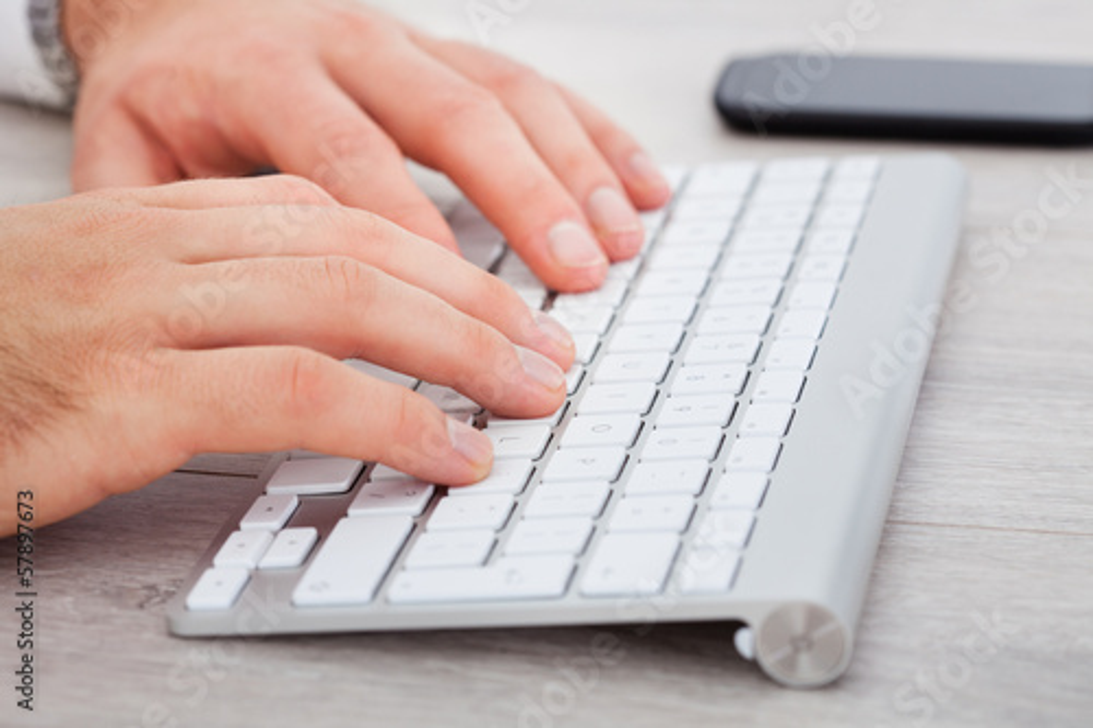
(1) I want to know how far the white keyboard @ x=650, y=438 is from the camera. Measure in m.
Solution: 0.422
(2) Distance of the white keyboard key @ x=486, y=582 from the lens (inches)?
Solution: 15.1
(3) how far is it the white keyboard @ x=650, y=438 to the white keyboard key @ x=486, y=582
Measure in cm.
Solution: 5.7
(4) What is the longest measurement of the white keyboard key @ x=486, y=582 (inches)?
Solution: 1.4
